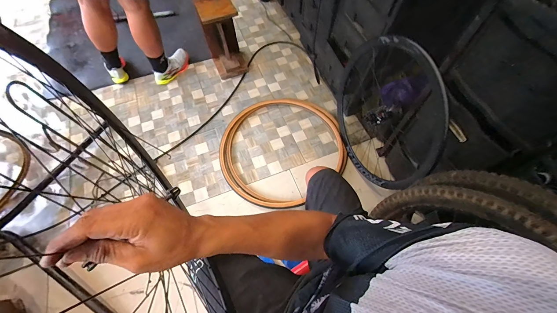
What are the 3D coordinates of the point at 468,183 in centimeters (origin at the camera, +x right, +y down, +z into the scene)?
(53.8, 7.5, 70.3)

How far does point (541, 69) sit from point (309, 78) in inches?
45.49

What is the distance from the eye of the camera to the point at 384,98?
1.229 m

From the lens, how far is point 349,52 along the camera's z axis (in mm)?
1255

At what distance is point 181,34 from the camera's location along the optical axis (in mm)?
1623

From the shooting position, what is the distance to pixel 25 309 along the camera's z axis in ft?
3.283

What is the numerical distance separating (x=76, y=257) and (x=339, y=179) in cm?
64.4

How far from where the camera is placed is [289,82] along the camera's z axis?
61.82 inches

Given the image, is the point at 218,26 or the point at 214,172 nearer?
the point at 214,172

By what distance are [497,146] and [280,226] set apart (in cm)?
69.8

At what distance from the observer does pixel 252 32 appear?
1808mm

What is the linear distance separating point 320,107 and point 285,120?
220mm

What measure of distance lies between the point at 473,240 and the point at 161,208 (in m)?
0.319

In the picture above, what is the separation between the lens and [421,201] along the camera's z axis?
29.75 inches

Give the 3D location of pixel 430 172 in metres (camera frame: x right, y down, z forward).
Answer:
(0.627, 0.064, 1.020)

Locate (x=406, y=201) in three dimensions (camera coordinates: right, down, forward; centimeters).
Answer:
(41.1, 14.5, 79.9)

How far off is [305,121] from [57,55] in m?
1.729

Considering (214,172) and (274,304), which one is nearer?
(274,304)

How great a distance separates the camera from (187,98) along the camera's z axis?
5.025 ft

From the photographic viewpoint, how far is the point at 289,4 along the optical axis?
174.9cm

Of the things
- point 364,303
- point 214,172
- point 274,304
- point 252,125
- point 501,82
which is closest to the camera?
point 364,303

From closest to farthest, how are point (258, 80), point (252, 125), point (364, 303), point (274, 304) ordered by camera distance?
point (364, 303), point (274, 304), point (252, 125), point (258, 80)

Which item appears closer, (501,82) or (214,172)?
(501,82)
